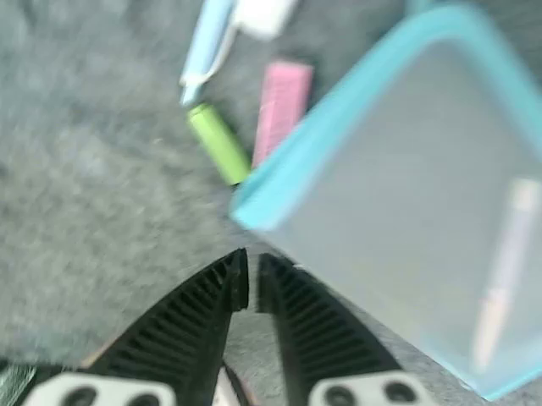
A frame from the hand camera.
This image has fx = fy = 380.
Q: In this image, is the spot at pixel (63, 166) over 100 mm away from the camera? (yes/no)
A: yes
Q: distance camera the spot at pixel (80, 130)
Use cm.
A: 18.8 cm
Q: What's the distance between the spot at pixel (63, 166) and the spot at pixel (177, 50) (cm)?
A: 8.6 cm
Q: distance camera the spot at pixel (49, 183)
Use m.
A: 0.202 m
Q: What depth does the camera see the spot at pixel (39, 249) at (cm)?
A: 22.3 cm
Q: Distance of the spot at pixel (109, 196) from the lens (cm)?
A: 20.4 cm
